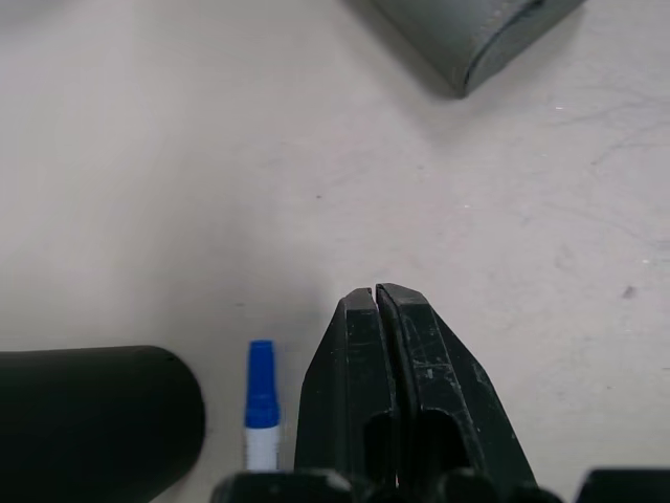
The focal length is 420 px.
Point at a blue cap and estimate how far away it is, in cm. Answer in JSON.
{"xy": [262, 414], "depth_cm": 13.6}
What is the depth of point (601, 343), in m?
0.131
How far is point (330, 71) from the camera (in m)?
0.161
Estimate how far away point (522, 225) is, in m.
0.140
